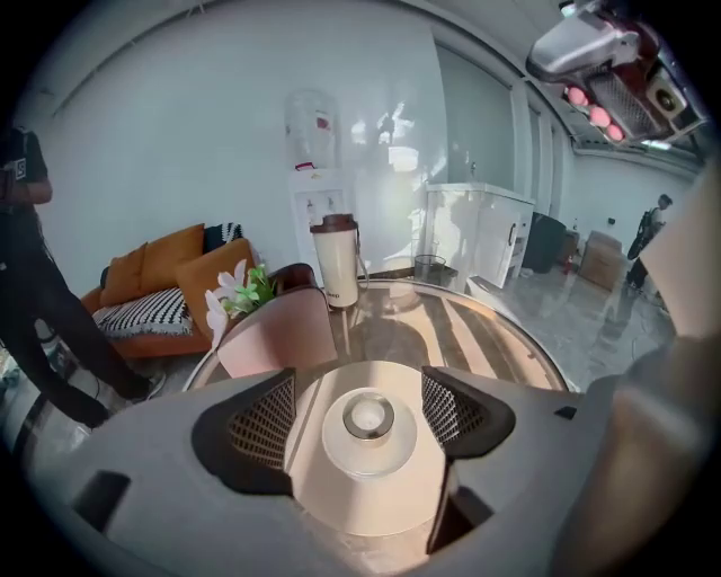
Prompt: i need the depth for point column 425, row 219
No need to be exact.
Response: 134 cm

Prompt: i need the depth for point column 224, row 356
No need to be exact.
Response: 17 cm

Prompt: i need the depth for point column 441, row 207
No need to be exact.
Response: 116 cm

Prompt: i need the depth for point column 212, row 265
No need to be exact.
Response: 60 cm

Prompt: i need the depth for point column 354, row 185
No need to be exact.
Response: 107 cm

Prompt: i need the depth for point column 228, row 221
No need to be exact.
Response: 92 cm

